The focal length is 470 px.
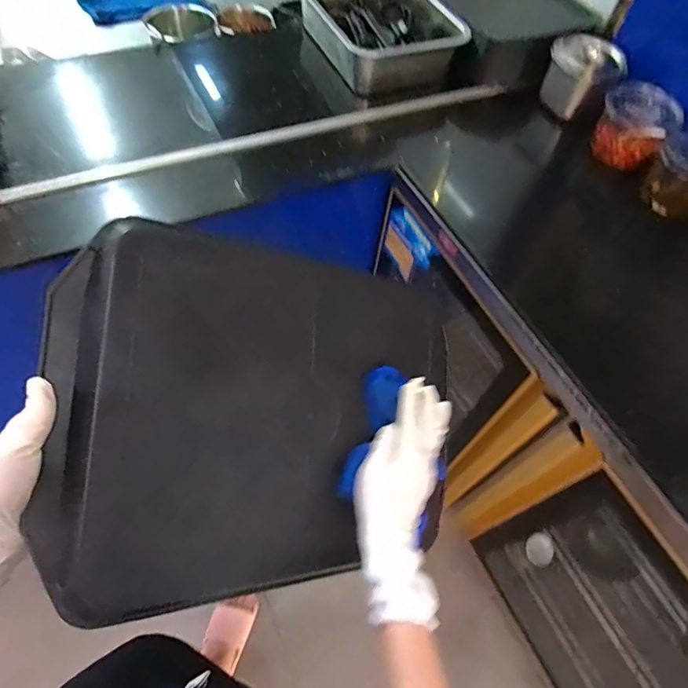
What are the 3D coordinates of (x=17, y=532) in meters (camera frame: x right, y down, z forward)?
(-0.223, 0.129, 0.320)

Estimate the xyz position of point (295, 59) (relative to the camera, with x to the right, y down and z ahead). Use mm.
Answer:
(-113, -664, 1090)

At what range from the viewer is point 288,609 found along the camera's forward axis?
1.237 m

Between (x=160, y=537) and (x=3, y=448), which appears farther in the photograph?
(x=160, y=537)

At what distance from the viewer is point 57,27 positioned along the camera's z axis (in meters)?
1.163

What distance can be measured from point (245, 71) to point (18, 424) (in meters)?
1.021

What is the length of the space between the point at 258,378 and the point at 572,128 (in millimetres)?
950

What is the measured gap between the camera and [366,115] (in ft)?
2.930

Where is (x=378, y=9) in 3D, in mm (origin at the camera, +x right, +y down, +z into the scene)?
(77, -748, 1047)

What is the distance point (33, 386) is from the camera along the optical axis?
1.044 feet

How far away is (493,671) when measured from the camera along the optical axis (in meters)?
1.218

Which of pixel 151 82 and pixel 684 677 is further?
pixel 151 82

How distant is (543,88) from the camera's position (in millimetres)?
924

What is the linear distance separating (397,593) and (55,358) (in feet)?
1.059

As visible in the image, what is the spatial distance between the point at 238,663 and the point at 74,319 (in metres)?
1.137

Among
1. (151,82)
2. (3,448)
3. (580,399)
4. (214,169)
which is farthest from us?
(151,82)

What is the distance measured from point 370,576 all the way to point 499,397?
1.927ft

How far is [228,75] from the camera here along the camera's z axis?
42.31 inches

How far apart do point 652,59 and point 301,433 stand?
36.22 inches

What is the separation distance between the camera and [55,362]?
0.340m

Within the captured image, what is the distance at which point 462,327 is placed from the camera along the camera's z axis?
3.320ft

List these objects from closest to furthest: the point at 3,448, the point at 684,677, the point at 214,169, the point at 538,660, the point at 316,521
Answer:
the point at 3,448 → the point at 316,521 → the point at 214,169 → the point at 684,677 → the point at 538,660
